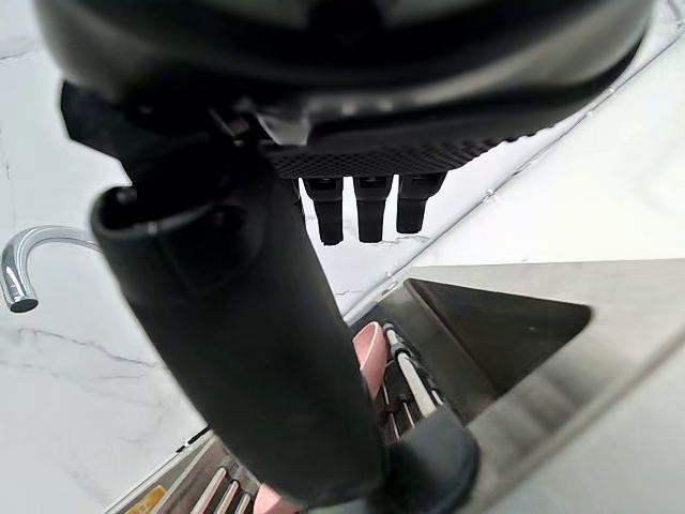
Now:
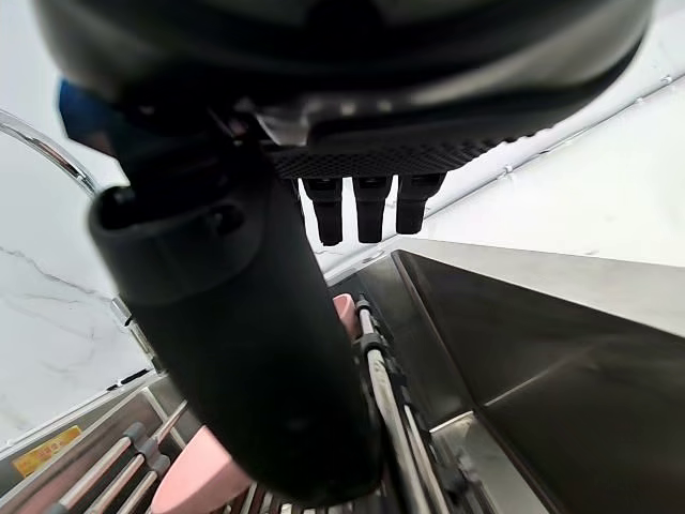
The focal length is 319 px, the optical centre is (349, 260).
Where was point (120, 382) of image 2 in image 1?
[187, 443]
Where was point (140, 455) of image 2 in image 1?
[233, 484]
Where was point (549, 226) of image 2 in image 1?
[538, 233]
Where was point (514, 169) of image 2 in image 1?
[495, 191]
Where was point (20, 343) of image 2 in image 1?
[96, 422]
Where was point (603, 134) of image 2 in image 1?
[564, 147]
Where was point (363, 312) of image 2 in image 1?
[389, 332]
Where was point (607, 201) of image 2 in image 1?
[583, 202]
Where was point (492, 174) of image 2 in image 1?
[477, 198]
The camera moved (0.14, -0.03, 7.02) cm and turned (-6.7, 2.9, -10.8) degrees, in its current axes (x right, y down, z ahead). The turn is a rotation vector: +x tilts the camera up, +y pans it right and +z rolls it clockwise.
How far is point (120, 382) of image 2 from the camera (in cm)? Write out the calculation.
Same point in image 1: (187, 443)
Lens distortion: small
Corrected for the turn = (187, 443) rotated by (6.7, -2.9, 10.8) degrees = (148, 368)
Shift in x = 148 - 120 = 28 px
Pixels from centre = 148 - 349 = -201 px
Depth = (focal length * move right - pixels from centre * move ahead) / shift = (319 * 0.14 - (-201) * 7.02) / 28 = (44.66 - (-1411.02)) / 28 = 1455.68 / 28 = 52.0 cm
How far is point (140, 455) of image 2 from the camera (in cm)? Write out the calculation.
Same point in image 1: (233, 484)
Lens distortion: small
Corrected for the turn = (233, 484) rotated by (6.7, -2.9, 10.8) degrees = (188, 411)
Shift in x = 188 - 140 = 48 px
Pixels from centre = 188 - 349 = -161 px
Depth = (focal length * move right - pixels from centre * move ahead) / shift = (319 * 0.14 - (-161) * 7.02) / 48 = (44.66 - (-1130.22)) / 48 = 1174.88 / 48 = 24.5 cm
